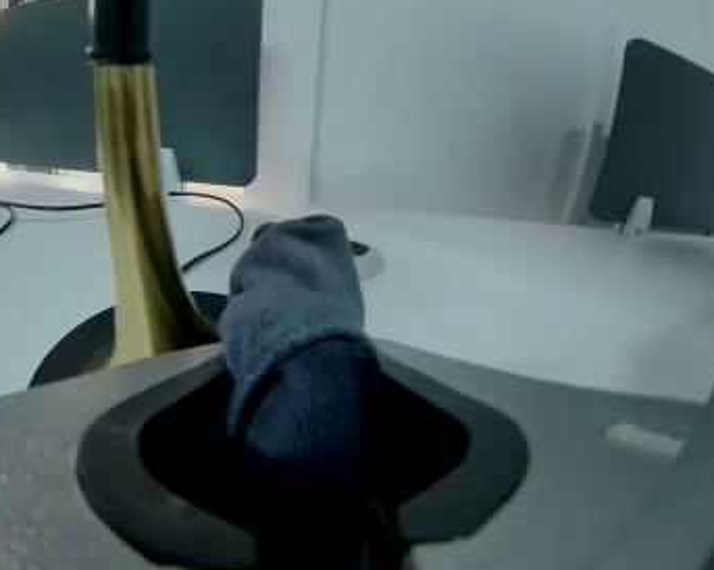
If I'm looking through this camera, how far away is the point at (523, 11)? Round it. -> 32 cm.
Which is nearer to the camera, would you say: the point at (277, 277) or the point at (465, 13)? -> The point at (277, 277).
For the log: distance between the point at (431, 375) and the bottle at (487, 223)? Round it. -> Not in this picture.
